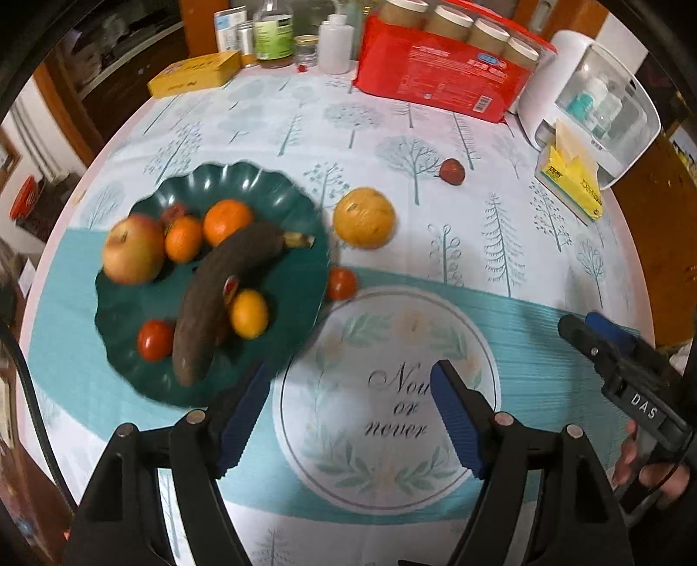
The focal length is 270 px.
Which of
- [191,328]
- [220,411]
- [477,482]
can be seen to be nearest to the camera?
[220,411]

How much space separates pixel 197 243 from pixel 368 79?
1.180 feet

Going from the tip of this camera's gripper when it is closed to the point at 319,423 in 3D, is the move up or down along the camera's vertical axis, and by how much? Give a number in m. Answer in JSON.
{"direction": "down", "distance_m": 0.067}

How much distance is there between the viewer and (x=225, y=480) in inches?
6.61

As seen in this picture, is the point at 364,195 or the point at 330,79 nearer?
the point at 364,195

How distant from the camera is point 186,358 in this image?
5.80 inches

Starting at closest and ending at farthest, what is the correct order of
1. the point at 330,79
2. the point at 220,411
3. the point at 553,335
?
the point at 220,411 → the point at 553,335 → the point at 330,79

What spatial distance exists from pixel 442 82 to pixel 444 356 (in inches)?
15.88

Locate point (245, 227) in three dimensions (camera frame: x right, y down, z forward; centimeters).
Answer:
(-8.0, -5.4, 19.7)

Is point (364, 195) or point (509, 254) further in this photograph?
point (509, 254)

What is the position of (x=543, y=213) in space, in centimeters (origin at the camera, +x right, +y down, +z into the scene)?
(29.0, -12.1, 30.4)

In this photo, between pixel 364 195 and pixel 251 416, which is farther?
pixel 364 195

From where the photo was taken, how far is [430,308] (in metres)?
0.236

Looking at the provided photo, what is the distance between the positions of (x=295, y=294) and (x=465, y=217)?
0.209 m

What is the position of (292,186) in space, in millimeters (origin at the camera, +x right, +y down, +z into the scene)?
(-51, -103, 237)

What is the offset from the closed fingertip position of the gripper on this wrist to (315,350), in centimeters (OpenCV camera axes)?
(-2.6, 1.0, 8.4)

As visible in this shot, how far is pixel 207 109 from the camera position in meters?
0.316

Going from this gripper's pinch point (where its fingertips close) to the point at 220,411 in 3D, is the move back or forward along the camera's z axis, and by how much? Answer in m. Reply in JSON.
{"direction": "back", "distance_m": 0.053}

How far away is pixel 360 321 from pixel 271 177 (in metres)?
0.163

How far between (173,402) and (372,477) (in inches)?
6.66

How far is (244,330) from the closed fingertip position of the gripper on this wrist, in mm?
97

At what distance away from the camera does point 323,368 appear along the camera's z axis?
0.210 meters

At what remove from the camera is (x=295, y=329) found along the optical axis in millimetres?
197

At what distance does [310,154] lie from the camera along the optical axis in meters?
0.287

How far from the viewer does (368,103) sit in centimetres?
34.2

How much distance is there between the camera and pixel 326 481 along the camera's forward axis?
0.585 ft

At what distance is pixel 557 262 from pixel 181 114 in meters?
0.625
